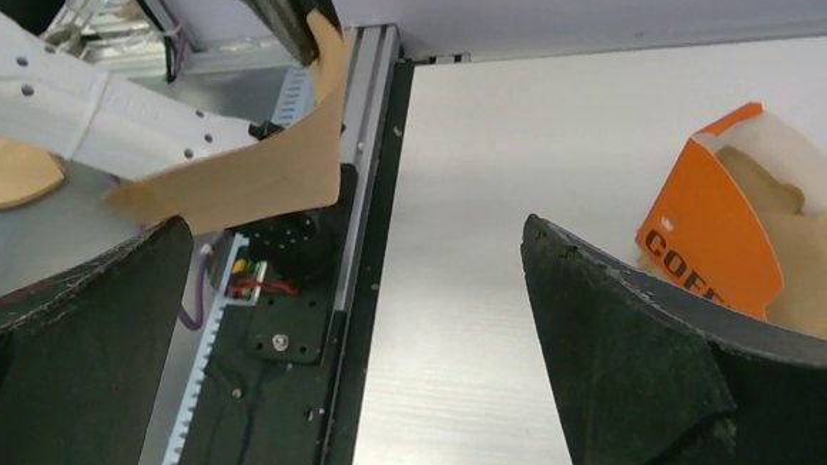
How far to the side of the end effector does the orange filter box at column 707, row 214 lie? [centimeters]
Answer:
22.1 centimeters to the right
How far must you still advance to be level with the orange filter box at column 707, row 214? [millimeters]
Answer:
119 millimeters
